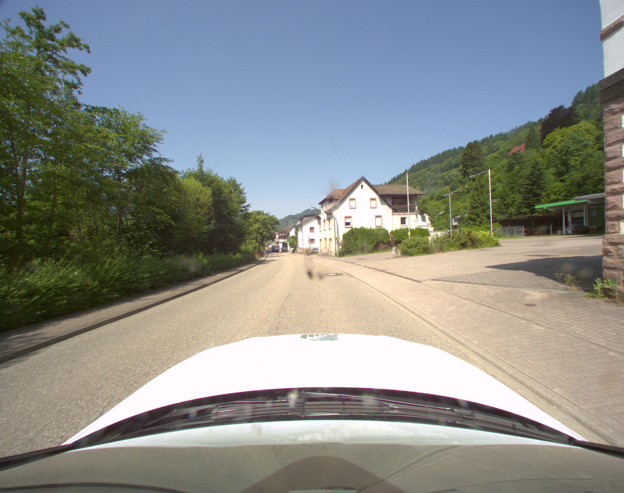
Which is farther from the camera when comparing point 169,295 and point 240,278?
point 240,278

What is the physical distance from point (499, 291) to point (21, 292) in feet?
35.8

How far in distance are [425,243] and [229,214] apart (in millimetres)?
18622

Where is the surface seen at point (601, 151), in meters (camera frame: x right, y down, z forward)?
(5.28, -1.71, 4.32)

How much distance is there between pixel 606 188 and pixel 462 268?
20.0ft

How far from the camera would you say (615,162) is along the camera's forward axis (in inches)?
163

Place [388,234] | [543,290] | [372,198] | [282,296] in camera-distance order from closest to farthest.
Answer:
[543,290]
[282,296]
[388,234]
[372,198]

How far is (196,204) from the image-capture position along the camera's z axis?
1857 centimetres

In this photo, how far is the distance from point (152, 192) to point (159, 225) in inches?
85.7

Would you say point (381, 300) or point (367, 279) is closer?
point (381, 300)

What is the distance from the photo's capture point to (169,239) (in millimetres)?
14636

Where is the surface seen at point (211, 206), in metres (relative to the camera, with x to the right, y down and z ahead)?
(-9.53, -3.42, 21.18)

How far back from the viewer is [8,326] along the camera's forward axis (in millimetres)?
4908

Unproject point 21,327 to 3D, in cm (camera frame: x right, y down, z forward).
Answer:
(-668, 183, 530)

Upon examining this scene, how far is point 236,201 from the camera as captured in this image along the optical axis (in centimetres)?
2369

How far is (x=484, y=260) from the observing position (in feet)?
37.2

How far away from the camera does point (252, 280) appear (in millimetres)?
11891

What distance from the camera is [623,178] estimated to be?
4103 millimetres

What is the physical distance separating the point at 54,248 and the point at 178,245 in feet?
20.5

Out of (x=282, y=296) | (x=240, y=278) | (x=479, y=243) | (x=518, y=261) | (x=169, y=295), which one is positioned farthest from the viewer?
(x=479, y=243)

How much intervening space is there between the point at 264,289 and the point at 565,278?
8681 mm

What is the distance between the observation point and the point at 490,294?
5665 millimetres

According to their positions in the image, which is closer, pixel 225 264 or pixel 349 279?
pixel 349 279
